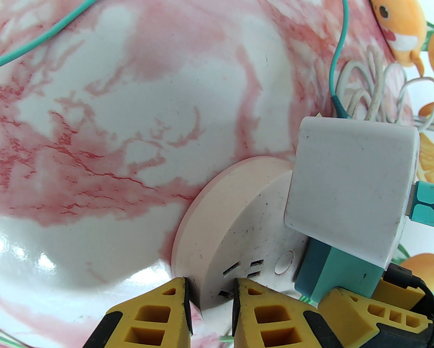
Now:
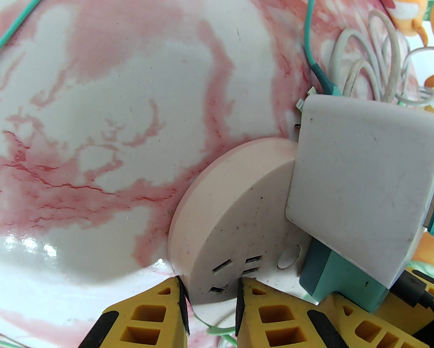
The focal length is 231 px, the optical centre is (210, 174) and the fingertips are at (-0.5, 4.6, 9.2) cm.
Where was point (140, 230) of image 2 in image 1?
[170, 226]
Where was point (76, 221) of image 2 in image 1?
[112, 211]
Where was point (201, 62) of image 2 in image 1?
[237, 80]
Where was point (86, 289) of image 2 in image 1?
[107, 283]
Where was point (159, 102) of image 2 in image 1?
[202, 110]
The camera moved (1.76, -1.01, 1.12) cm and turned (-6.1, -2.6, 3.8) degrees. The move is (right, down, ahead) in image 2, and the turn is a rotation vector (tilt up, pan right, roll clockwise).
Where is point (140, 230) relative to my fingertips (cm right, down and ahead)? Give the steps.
Same point in image 1: (170, 226)
Lens distortion: small
With the camera's turn undone = (170, 226) rotated by (6.1, 2.6, -3.8) degrees = (184, 203)
Shift in x = 184 - 140 = 44 px
Pixels from centre = 184 - 210 = -26 px
Depth = (focal length * move right - pixels from centre * move ahead) / shift = (231 * 1.76 - (-26) * 1.12) / 44 = (406.56 - (-29.12)) / 44 = 435.68 / 44 = 9.9 cm
Right of the camera ≈ -3.2 cm
Down from the camera ≈ 2.5 cm
Offset = (right, down, depth) - fingertips = (-3.2, 2.5, 9.9) - (-0.5, 4.6, 9.2) = (-2.7, -2.1, 0.7) cm
Between the fingers? no
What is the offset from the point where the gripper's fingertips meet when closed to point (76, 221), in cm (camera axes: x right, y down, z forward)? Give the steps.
Same point in image 1: (112, 211)
Lens distortion: too large to triangulate
Depth ≈ 7.6 cm
Right of the camera ≈ -5.2 cm
Down from the camera ≈ 1.8 cm
Offset = (right, down, depth) - fingertips = (-5.2, 1.8, 7.6) - (-0.5, 4.6, 9.2) = (-4.7, -2.8, -1.6) cm
Between the fingers? no
